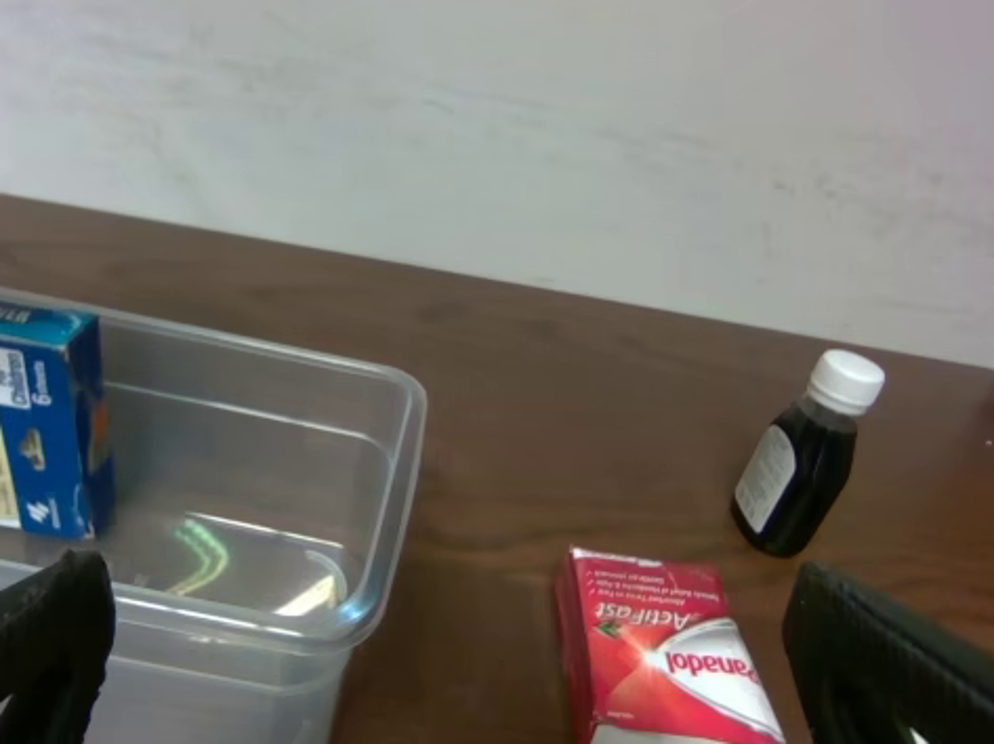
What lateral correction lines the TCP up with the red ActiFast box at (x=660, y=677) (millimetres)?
About 77 millimeters to the right.
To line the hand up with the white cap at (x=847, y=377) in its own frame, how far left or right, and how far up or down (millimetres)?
It's 191 millimeters to the right and 71 millimeters down in the gripper's frame.
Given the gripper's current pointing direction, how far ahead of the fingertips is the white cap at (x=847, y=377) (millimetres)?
Still 224 millimeters.
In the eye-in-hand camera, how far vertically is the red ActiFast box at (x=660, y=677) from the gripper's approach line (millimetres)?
Just 136 millimeters down.
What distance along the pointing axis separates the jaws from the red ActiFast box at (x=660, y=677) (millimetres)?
Approximately 106 millimeters.
